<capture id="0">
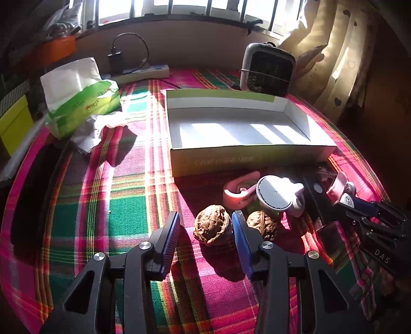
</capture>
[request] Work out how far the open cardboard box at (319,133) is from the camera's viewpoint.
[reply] Depth: 20.8 cm.
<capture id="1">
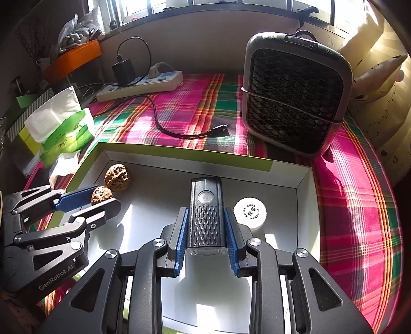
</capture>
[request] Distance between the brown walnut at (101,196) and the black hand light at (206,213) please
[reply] Close to 10.4 cm.
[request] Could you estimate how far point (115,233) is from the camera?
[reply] I'd estimate 13.0 cm.
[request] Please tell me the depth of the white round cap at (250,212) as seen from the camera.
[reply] Approximately 11.6 cm.
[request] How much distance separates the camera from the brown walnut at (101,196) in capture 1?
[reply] That's 13.1 cm.
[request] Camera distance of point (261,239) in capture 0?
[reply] Around 8.1 cm.
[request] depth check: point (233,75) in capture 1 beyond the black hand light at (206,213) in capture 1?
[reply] yes
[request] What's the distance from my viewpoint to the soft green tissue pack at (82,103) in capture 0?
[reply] Roughly 18.3 cm from the viewpoint.
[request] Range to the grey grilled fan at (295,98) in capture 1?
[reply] Close to 12.0 cm.
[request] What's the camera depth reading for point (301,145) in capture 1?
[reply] That's 14.7 cm.
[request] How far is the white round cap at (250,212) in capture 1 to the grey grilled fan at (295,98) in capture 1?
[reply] About 11.4 cm, straight-line.
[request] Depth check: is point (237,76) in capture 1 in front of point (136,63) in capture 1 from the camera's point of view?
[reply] yes
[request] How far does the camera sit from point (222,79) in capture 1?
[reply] It's 33.7 cm away.
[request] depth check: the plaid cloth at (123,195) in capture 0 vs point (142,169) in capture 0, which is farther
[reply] Looks like point (142,169) in capture 0.
